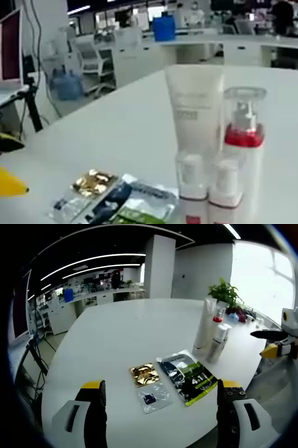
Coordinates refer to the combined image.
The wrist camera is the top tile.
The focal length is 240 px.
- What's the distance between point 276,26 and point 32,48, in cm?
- It's about 438.6cm.
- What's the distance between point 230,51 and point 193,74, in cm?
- It's about 228.2cm.
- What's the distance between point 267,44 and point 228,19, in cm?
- It's about 201.7cm.
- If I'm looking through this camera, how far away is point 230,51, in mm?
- It's 2282mm away.
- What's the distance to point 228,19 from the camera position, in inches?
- Point 228,19 sits about 153.2in away.
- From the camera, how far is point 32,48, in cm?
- 400.8cm from the camera.
